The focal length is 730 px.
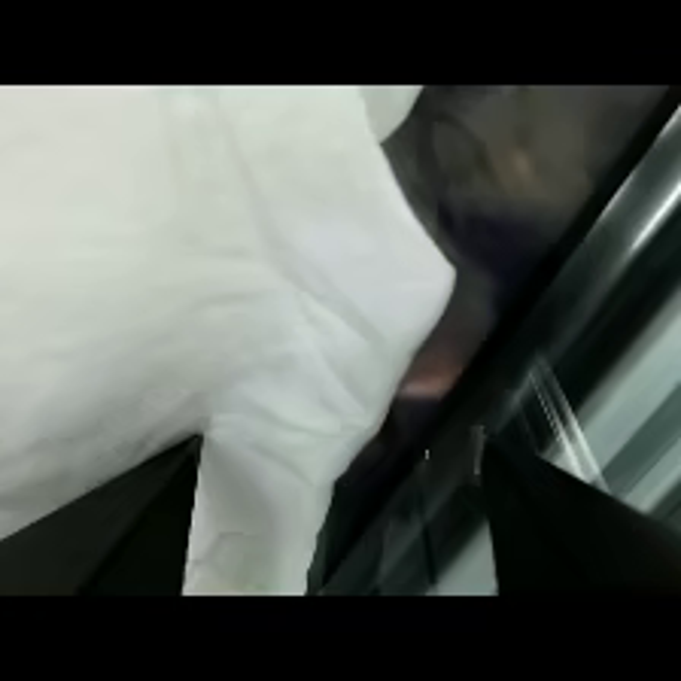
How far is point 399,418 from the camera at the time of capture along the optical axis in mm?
170

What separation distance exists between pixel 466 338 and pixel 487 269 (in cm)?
1.7

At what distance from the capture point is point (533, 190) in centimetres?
14.6

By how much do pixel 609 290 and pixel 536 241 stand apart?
1.9 cm

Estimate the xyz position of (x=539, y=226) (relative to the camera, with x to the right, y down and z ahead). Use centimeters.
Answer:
(4.5, -2.6, 14.9)

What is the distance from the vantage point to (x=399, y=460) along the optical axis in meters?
0.175

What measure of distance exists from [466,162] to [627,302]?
46 millimetres

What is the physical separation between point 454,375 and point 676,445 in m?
0.054

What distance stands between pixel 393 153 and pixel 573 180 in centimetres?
3.6

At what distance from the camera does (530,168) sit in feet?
0.471

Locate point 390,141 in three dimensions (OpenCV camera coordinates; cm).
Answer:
(1.4, -4.1, 14.3)

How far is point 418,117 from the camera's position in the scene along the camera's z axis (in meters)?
0.140

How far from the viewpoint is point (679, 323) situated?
0.153 m

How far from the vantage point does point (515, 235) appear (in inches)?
5.90

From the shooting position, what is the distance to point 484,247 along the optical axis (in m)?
0.151

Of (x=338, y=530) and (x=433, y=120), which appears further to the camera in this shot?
(x=338, y=530)

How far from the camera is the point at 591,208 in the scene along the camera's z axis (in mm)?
146

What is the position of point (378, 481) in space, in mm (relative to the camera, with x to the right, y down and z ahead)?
(15, 32, 178)

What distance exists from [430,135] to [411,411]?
0.205 ft
